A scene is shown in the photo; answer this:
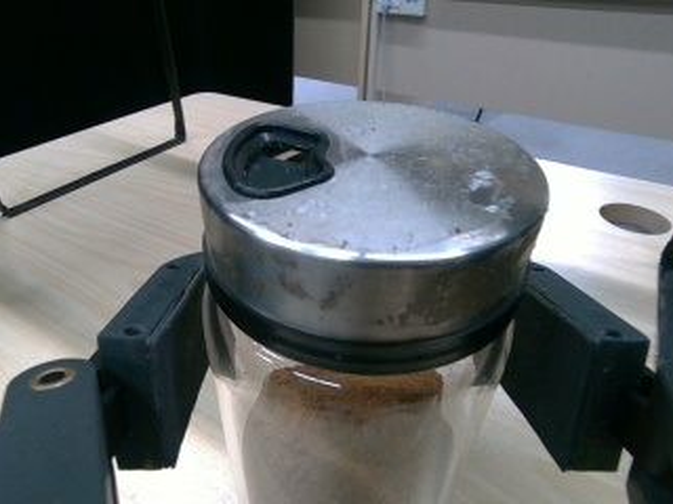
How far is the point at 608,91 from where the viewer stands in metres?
1.400

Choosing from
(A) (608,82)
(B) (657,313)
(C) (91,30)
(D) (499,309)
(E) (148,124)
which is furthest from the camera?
(A) (608,82)

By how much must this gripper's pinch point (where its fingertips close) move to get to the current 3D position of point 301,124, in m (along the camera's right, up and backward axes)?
(-0.007, 0.027, 0.047)

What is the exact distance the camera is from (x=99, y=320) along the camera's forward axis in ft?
0.849

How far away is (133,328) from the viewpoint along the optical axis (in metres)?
0.063

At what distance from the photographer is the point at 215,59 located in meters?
1.180

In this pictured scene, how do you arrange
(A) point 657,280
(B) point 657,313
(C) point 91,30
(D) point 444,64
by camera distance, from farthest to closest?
1. (D) point 444,64
2. (C) point 91,30
3. (A) point 657,280
4. (B) point 657,313

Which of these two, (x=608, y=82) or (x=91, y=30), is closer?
(x=91, y=30)

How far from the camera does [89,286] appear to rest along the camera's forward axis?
0.928ft

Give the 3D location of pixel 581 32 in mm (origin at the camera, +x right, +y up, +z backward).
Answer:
(707, 637, -1362)

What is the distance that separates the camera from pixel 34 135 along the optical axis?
0.940 metres

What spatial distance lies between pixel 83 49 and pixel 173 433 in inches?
44.70

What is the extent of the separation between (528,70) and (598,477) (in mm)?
1531

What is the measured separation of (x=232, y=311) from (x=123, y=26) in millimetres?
1188

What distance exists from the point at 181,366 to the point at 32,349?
220 millimetres

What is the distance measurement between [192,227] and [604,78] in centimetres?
146.4

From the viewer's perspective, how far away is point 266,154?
61 millimetres

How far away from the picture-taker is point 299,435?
0.066 metres

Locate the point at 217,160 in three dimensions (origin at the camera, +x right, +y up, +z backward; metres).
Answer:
(-0.016, 0.012, -0.059)

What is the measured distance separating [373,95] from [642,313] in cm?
161.5

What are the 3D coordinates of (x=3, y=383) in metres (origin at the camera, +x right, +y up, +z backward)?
(-0.169, -0.067, -0.219)

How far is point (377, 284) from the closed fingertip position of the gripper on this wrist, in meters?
0.066

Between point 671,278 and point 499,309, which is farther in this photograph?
point 671,278

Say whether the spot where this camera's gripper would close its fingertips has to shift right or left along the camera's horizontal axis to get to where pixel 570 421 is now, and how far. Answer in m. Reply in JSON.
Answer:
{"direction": "right", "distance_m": 0.034}

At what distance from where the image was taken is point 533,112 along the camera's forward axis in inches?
60.38

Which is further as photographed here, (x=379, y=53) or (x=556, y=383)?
(x=379, y=53)

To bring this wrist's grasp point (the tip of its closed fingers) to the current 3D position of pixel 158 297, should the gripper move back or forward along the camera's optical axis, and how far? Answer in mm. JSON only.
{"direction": "back", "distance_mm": 41}
